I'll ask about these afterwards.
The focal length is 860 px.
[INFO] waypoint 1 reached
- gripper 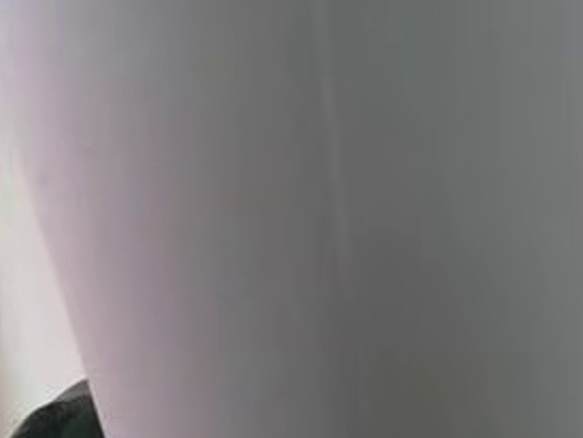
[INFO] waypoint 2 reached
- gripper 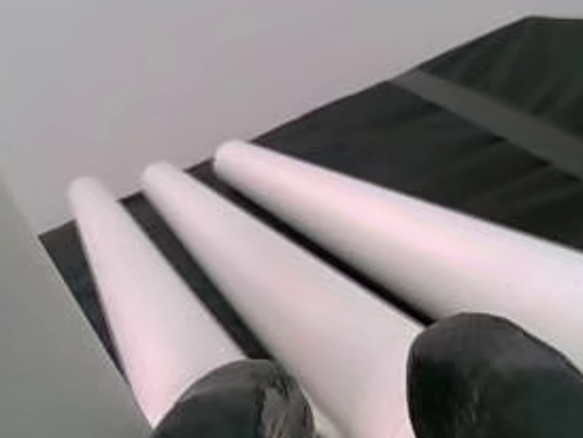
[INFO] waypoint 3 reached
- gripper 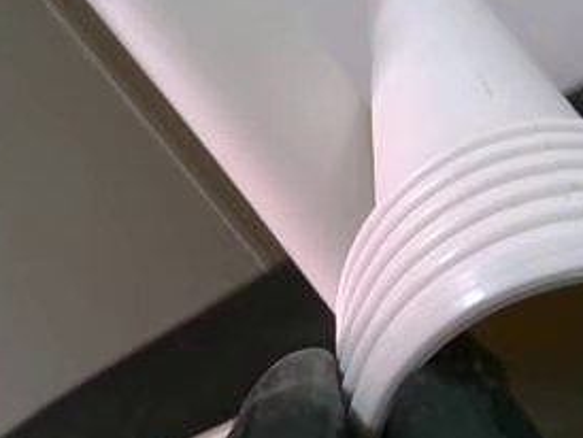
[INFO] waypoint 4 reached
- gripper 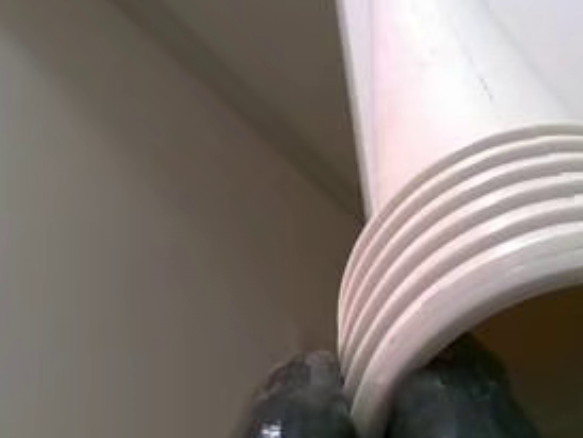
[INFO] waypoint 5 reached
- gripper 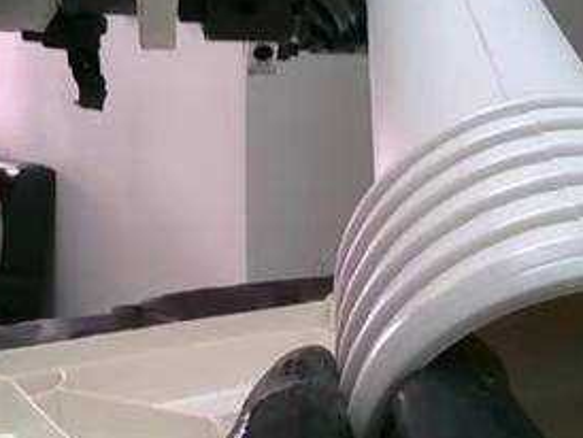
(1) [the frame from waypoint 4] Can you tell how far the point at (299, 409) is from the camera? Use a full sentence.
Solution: The picture puts the point at (299, 409) at a depth of 7 cm.
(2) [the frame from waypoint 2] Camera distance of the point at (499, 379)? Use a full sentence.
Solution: The picture puts the point at (499, 379) at a depth of 8 cm.
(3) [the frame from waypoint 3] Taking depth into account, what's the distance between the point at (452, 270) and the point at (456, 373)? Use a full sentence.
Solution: Taking depth into account, the point at (452, 270) and the point at (456, 373) are 1 cm apart.
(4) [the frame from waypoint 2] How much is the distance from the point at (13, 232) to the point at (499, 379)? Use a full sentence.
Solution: The real-world distance between the point at (13, 232) and the point at (499, 379) is approximately 5 cm.
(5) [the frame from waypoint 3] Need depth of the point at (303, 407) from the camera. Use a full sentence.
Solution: From where the picture was taken, the point at (303, 407) is about 7 cm away.
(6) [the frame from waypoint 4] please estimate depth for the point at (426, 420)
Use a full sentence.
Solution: The estimated depth of the point at (426, 420) from the camera is 7 cm.
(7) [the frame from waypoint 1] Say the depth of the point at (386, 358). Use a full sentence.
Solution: The camera is separated from the point at (386, 358) by 5 cm.
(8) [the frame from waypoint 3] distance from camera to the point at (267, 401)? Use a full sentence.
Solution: From the lens, the point at (267, 401) is about 8 cm away.
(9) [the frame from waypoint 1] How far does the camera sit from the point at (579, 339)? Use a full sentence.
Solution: The picture puts the point at (579, 339) at a depth of 6 cm.
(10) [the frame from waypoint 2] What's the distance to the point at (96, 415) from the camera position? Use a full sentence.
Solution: The point at (96, 415) sits 8 cm from the camera.
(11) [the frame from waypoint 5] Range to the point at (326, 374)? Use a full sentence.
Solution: The distance from the camera to the point at (326, 374) is 9 cm.
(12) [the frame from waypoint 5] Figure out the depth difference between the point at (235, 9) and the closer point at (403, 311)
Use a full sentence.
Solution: Along the viewing axis, the point at (235, 9) lies beyond the point at (403, 311) by 17 cm.
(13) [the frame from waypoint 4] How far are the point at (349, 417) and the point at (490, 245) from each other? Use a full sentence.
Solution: From the point at (349, 417) to the point at (490, 245) it is 2 cm.
